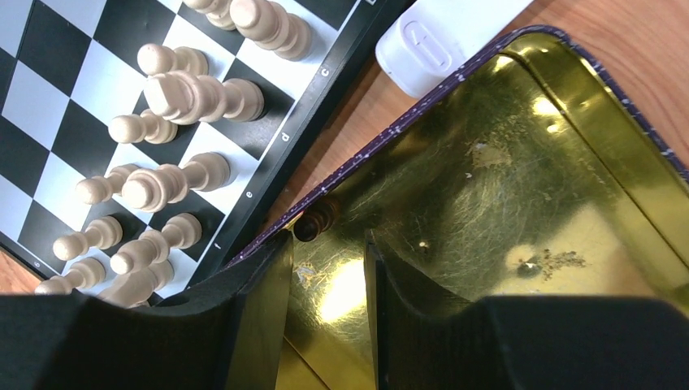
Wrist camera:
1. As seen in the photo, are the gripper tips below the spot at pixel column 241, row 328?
No
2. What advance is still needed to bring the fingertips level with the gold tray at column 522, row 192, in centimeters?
1.4 cm
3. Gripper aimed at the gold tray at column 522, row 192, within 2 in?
No
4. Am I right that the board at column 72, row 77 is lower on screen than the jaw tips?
No
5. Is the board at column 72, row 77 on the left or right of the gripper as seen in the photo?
Left
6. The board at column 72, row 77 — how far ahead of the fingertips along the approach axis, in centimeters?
6.5 cm
